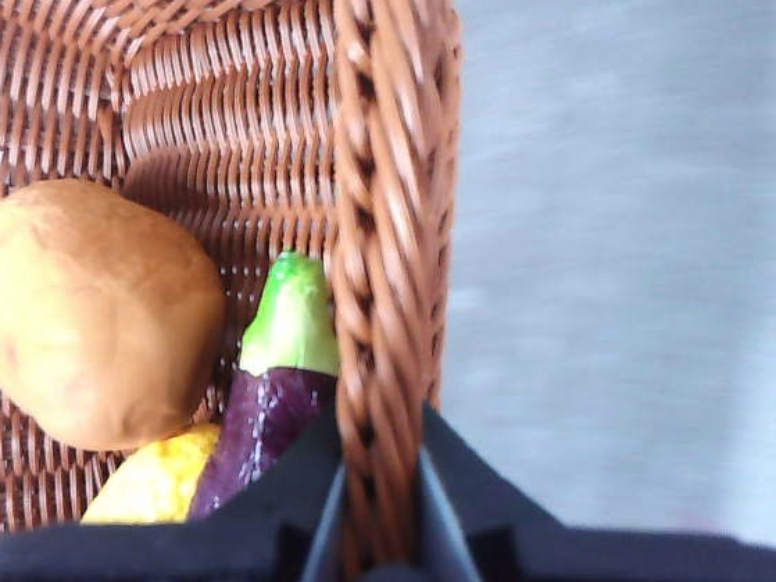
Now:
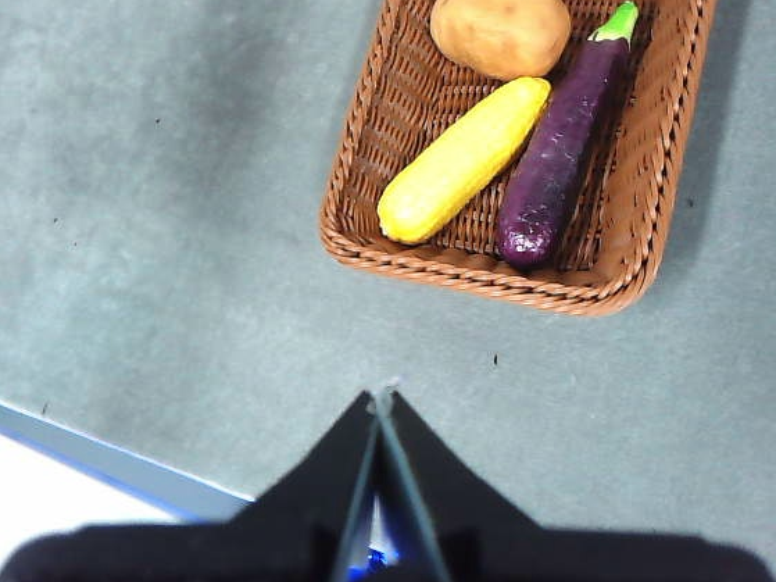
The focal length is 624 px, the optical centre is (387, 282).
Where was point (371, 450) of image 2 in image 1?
on the gripper
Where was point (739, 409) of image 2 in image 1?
out of view
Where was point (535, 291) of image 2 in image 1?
out of view
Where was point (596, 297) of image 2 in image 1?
out of view
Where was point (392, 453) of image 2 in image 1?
on the gripper
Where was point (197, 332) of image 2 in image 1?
out of view
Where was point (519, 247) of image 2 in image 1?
out of view
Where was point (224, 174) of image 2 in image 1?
hidden
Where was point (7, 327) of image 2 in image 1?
out of view
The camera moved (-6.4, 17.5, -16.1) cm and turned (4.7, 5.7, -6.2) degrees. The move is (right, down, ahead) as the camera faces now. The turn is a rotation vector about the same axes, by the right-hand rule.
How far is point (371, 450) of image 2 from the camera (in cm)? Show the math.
Same point in image 1: it moves with the camera, so can't triangulate
Depth ≈ 10.2 cm
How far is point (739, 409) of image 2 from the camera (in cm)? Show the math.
Same point in image 1: out of view, so can't triangulate
Depth ≈ 34.1 cm
